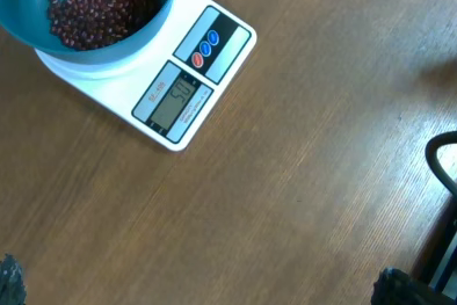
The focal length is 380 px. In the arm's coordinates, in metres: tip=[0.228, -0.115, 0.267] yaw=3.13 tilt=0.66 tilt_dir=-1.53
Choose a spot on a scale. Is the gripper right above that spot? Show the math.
Scale: at (161, 87)
Spot straight below the gripper: (213, 244)
Gap right in the image ≈ -0.053 m
Gap up in the image ≈ 0.152 m
Image right, in the arm's axes = (cos(yaw), sin(yaw)) = (cos(3.13), sin(3.13)) = (-1.000, 0.012)
Image up, in the arm's axes = (-sin(yaw), cos(yaw)) = (-0.012, -1.000)
Move = gap right * image right + gap up * image up = -0.053 * (-1.000, 0.012) + 0.152 * (-0.012, -1.000) = (0.051, -0.153) m
Goal = tip + move = (0.228, -0.115) + (0.051, -0.153) = (0.279, -0.268) m
Distance to move = sqrt(0.051^2 + (-0.153)^2) = 0.161 m
Lined up (within 0.02 m)? 0.161 >= 0.02, so no
